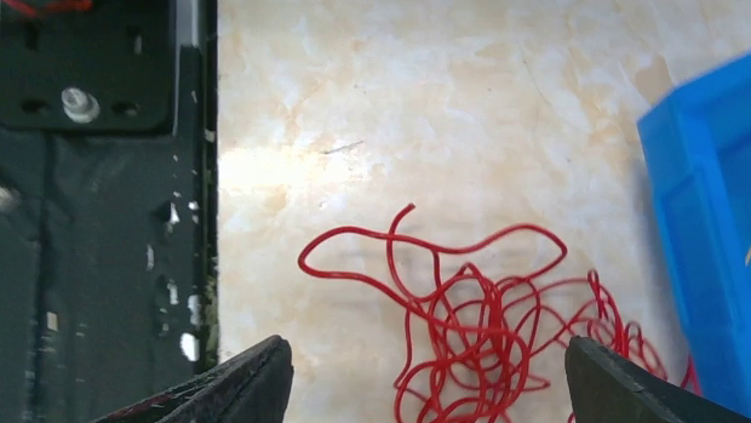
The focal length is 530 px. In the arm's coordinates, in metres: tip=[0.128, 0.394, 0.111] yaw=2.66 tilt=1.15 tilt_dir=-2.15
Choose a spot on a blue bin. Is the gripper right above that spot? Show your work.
Blue bin: pixel (738, 123)
Going straight down, the gripper lands at: (391, 375)
Error right in the picture ≈ 0.163 m
Error up in the picture ≈ 0.122 m
Picture right, in the arm's axes = (cos(yaw), sin(yaw)) = (cos(2.66), sin(2.66)) = (-0.886, 0.463)
Picture up, in the arm's axes = (-sin(yaw), cos(yaw)) = (-0.463, -0.886)
Move = error right × picture right + error up × picture up = 0.163 × (-0.886, 0.463) + 0.122 × (-0.463, -0.886) = (-0.201, -0.033) m
New position = tip + move = (0.128, 0.394) + (-0.201, -0.033) = (-0.073, 0.361) m
Length of the move = √((-0.201)² + (-0.033)²) = 0.204 m
Lined up (within 0.02 m)? 0.204 ≥ 0.02, so no
